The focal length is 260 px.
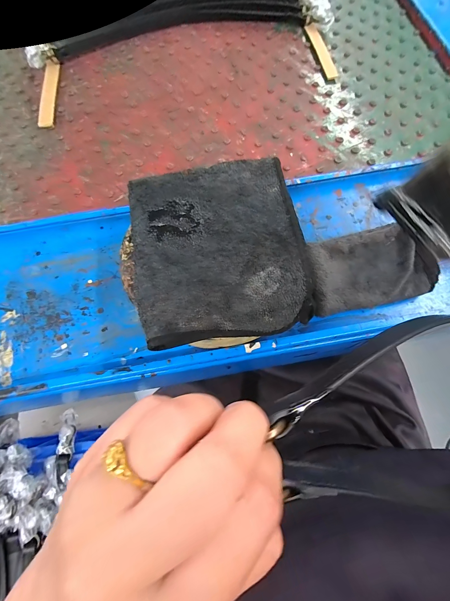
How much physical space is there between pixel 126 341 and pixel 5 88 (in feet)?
1.725

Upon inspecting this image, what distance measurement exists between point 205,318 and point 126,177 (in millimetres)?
280

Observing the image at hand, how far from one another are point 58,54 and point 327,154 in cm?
49.6

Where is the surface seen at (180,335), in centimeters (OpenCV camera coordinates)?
(-3.5, 2.8, 20.9)

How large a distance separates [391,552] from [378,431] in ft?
0.967

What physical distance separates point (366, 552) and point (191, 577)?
170 mm

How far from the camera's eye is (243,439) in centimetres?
8.0

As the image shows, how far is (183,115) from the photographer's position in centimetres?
41.2

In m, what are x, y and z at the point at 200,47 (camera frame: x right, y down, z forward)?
(-0.044, -0.451, 0.469)

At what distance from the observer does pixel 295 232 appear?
24.1cm

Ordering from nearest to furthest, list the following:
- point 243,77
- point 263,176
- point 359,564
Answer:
1. point 359,564
2. point 263,176
3. point 243,77

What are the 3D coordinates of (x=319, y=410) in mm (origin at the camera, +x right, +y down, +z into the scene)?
(165, 192, 460)

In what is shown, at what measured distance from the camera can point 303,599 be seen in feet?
0.532

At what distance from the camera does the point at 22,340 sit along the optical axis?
0.281 meters

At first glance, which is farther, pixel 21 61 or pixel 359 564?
pixel 21 61

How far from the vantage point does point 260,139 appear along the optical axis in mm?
391

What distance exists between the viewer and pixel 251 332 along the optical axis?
21.6cm

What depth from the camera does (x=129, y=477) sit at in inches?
2.99

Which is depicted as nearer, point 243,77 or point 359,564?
point 359,564

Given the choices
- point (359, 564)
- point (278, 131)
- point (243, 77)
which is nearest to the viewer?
point (359, 564)

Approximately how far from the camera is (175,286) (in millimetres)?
225

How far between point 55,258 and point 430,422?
23.75 inches

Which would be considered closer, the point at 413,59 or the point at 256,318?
the point at 256,318
